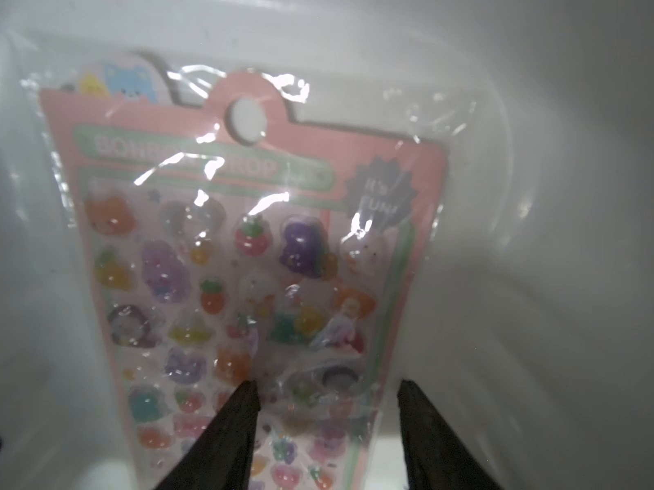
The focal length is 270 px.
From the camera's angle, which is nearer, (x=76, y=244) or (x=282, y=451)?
(x=76, y=244)

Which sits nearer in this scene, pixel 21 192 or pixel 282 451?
pixel 21 192

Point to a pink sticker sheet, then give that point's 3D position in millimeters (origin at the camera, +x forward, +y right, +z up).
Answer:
(248, 272), at (85, -24, -8)

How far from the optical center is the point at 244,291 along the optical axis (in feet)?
0.289

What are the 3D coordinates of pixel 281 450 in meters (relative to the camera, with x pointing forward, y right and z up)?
(0.113, -0.018, -0.078)

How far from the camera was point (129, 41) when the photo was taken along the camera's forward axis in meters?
0.061

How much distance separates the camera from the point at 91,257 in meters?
0.080

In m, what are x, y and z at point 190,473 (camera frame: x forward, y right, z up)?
(0.062, -0.030, -0.047)

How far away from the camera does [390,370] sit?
0.101 m

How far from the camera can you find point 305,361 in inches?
3.83

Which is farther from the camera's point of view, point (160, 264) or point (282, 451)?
point (282, 451)

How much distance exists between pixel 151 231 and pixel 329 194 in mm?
51

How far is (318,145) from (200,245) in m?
0.044

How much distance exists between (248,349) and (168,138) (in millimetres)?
65

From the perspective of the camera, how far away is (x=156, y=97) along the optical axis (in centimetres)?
6.5

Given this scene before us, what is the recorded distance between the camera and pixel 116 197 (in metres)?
0.074

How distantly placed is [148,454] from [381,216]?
12.7cm

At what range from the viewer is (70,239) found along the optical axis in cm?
7.9
